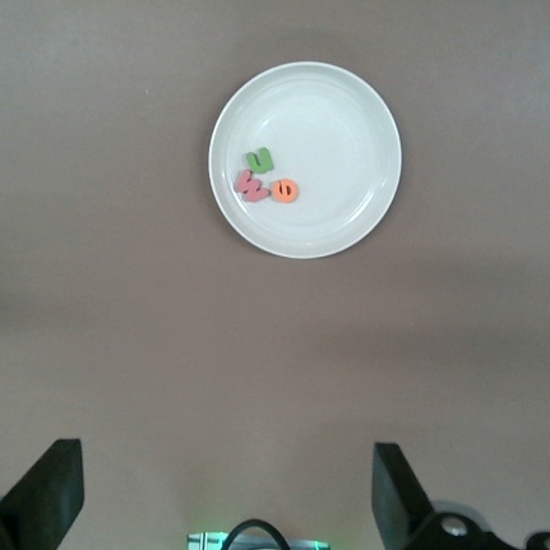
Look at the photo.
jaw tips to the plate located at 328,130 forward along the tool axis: 15 in
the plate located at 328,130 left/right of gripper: right
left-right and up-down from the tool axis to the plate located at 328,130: 3 in to the right, 7 in up
